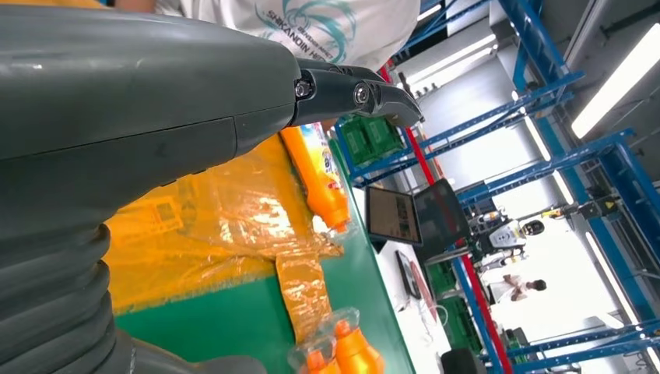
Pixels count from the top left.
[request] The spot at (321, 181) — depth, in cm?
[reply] 56.9
